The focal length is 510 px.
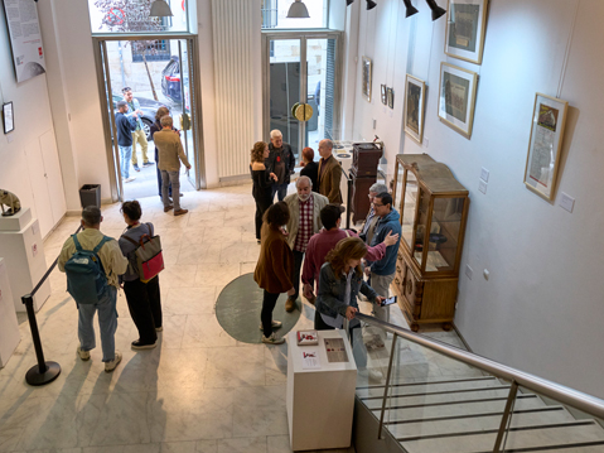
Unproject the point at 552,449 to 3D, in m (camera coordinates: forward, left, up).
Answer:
(2.33, -1.10, -0.97)

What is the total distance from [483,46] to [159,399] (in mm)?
4495

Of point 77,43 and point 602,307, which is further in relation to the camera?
point 77,43

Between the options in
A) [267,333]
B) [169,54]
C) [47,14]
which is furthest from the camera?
[169,54]

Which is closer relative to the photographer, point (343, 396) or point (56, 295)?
point (343, 396)

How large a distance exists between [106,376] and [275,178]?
3.18m

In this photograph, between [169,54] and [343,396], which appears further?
[169,54]

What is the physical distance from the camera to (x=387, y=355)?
347 cm

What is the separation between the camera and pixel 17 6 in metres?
6.53

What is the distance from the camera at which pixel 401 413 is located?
3.32 m

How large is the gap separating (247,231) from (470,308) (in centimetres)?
365

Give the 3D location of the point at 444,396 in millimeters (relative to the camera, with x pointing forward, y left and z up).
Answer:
(3164, -857, -1015)

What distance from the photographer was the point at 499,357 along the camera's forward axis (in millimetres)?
5033

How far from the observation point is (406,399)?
3.33m

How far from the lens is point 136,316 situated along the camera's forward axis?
16.6 ft

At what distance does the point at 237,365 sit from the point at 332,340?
4.82 feet

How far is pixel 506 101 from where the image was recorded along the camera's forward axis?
4576mm

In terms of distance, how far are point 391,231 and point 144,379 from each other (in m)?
2.66

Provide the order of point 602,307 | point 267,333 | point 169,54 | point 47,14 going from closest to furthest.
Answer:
point 602,307 → point 267,333 → point 47,14 → point 169,54

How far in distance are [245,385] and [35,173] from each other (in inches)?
179

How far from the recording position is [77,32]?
7.76 meters

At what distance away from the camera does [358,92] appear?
9.64 metres

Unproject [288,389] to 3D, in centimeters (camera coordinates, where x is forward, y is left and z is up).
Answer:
(428, 11, -132)
